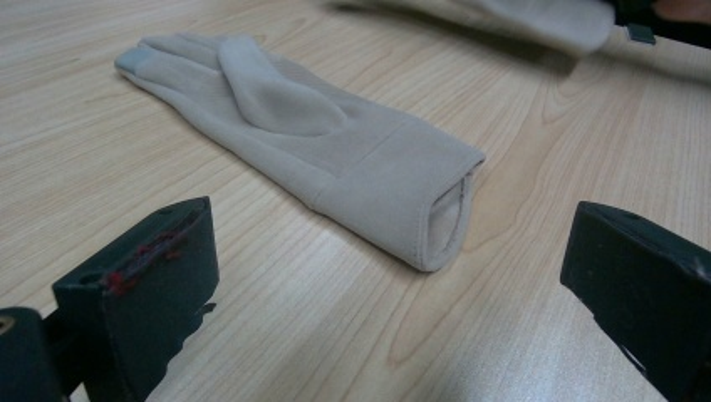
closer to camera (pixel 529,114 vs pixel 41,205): Pixel 41,205.
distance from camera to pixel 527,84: 26.7 cm.
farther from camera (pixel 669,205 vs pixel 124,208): Pixel 669,205.
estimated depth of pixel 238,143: 19.1 cm.
